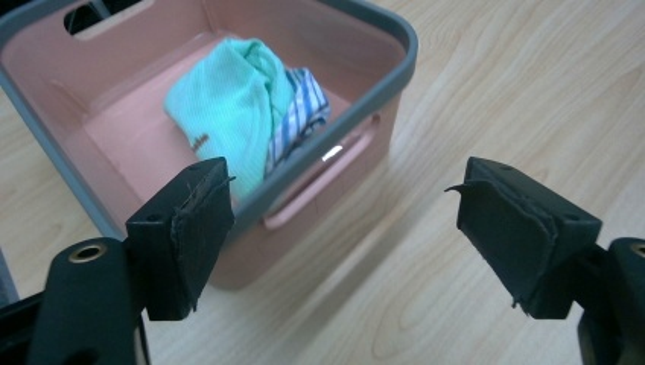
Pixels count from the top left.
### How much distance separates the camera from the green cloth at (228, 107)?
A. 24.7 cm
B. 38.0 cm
A

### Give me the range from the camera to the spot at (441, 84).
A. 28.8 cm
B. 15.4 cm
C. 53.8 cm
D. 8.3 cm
A

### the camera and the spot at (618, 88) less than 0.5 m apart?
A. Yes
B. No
A

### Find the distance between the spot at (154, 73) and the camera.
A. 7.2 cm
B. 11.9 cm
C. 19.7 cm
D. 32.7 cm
D

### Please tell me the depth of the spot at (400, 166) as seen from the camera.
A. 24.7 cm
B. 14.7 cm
A

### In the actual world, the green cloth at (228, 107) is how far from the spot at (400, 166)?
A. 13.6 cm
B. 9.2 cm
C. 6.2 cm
A

